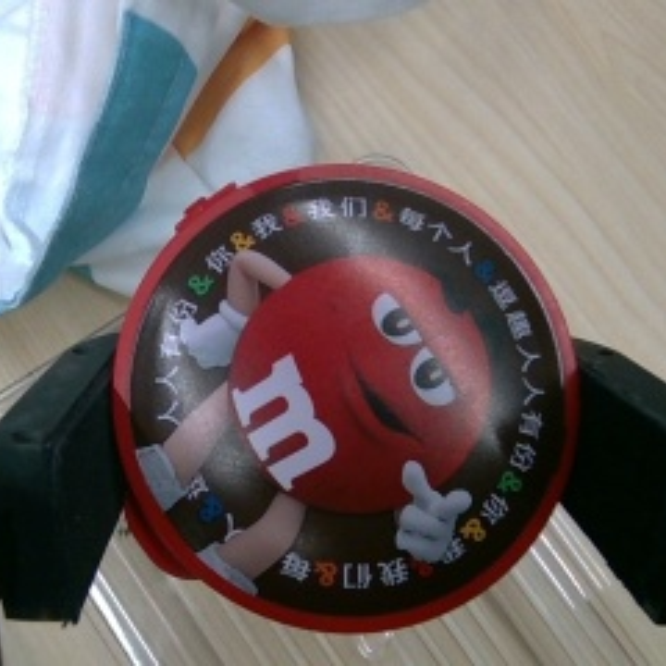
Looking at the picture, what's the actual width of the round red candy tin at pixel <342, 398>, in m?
0.061 m.
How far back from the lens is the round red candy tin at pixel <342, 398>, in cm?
7.8 cm.
